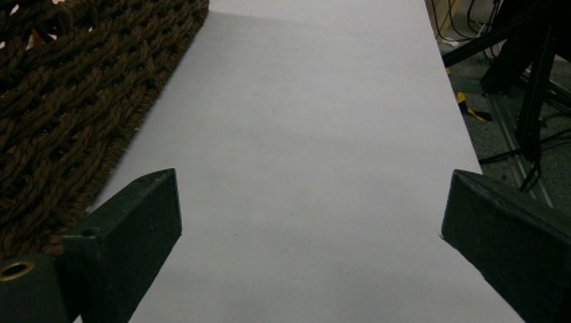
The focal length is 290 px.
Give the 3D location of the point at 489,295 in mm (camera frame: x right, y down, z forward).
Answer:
(102, 67, 145)

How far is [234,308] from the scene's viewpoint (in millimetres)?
133

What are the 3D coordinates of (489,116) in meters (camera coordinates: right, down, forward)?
(0.721, -0.158, 1.024)

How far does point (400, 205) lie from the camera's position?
177mm

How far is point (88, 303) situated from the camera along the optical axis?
0.188ft

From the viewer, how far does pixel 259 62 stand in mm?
264

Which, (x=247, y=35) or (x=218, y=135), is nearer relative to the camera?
(x=218, y=135)

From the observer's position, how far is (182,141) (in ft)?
0.64

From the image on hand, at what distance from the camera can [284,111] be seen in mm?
224

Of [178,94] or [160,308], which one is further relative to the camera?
[178,94]

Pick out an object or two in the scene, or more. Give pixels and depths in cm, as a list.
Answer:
- table (303, 101): 23.3 cm

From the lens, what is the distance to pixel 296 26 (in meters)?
0.31

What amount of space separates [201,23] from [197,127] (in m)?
0.15

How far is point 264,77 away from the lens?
9.84 inches

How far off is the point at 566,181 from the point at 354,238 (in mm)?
1028

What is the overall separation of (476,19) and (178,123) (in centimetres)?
146.1

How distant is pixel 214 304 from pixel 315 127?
0.13 metres

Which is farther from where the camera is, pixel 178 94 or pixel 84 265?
pixel 178 94
